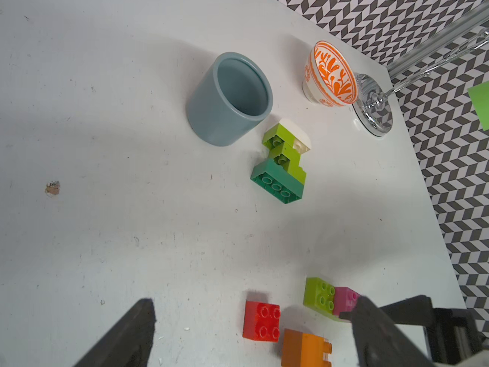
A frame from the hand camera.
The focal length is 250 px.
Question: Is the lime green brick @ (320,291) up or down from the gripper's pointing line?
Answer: You'd move down.

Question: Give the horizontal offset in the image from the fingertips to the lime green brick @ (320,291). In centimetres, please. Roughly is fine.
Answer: About 10 centimetres to the right, I think.

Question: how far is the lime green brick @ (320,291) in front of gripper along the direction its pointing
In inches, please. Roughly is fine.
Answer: The lime green brick @ (320,291): 6 inches.

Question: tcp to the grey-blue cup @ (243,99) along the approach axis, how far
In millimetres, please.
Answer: Approx. 243 millimetres.

